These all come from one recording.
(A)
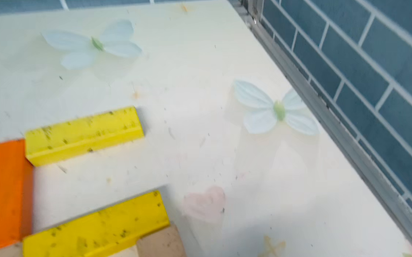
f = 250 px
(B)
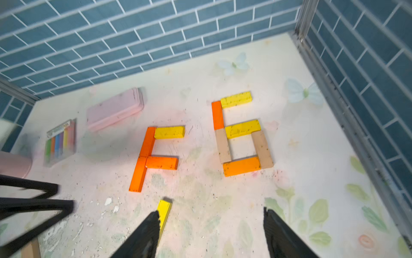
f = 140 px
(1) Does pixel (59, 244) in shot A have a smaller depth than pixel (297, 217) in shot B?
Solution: yes
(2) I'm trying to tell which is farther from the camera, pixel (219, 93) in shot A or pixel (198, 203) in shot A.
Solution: pixel (219, 93) in shot A
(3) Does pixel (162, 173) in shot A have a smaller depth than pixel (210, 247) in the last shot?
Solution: yes
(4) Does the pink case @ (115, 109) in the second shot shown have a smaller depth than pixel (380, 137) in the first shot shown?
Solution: no
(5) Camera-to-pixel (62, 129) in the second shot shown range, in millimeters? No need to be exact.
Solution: 521 millimetres
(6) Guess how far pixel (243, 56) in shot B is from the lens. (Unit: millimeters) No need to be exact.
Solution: 519 millimetres
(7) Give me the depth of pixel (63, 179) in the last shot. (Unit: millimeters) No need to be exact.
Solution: 460 millimetres
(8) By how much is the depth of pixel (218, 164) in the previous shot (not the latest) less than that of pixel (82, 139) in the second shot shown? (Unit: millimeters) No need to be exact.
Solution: 272 millimetres
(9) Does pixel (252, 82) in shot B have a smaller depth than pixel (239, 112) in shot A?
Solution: no
